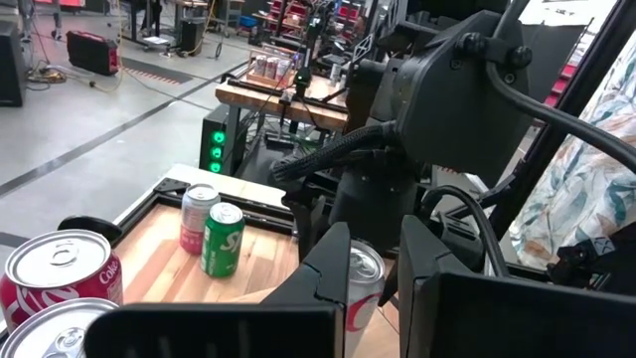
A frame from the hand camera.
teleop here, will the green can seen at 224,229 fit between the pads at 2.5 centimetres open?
No
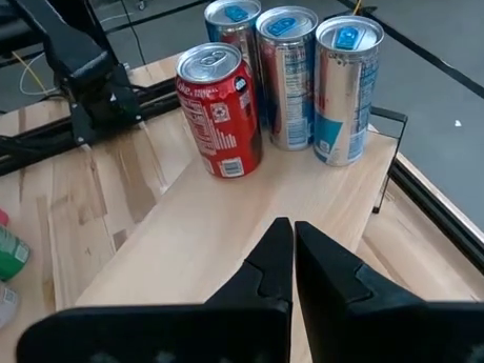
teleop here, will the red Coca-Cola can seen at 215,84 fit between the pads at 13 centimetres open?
Yes
